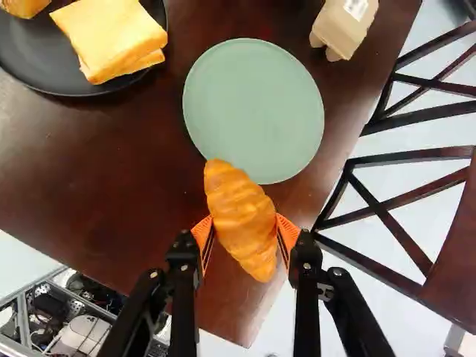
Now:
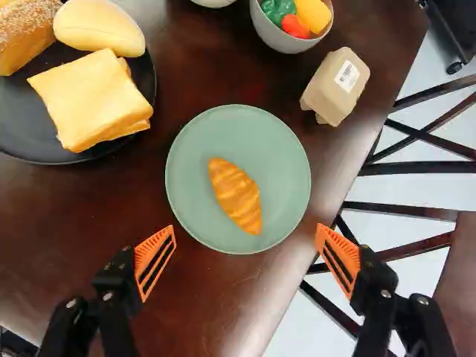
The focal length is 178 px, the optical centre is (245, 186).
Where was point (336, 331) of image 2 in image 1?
hidden
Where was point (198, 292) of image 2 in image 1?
hidden
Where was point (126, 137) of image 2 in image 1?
[141, 72]
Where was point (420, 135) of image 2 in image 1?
[431, 85]
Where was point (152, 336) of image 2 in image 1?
hidden
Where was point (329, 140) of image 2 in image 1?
[340, 82]
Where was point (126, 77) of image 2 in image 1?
[140, 6]
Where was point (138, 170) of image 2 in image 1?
[156, 106]
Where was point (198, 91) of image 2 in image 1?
[207, 28]
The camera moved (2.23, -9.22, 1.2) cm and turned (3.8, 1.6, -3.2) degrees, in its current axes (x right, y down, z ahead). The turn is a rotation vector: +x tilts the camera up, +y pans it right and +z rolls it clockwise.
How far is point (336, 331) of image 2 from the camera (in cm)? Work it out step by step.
Same point in image 1: hidden, so can't triangulate
Estimated depth ≈ 119.2 cm
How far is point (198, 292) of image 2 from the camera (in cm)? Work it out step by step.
Same point in image 1: hidden, so can't triangulate
Estimated depth ≈ 28.2 cm
